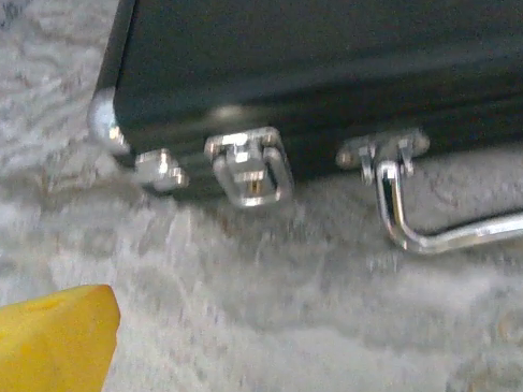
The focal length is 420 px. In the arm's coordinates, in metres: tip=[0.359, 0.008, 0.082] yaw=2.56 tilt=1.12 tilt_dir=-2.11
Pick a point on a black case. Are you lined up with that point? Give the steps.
Black case: pixel (328, 18)
Going straight down, the gripper lands at: (346, 368)
Gap right in the image ≈ 0.002 m
Gap up in the image ≈ 0.098 m
Image right, in the arm's axes = (cos(yaw), sin(yaw)) = (cos(2.56), sin(2.56)) = (-0.836, 0.549)
Image up, in the arm's axes = (-sin(yaw), cos(yaw)) = (-0.549, -0.836)
Move = gap right * image right + gap up * image up = 0.002 * (-0.836, 0.549) + 0.098 * (-0.549, -0.836) = (-0.055, -0.081) m
New position = tip + move = (0.359, 0.008) + (-0.055, -0.081) = (0.304, -0.073) m
Distance to move = sqrt((-0.055)^2 + (-0.081)^2) = 0.098 m
Lined up (within 0.02 m)? 0.098 >= 0.02, so no
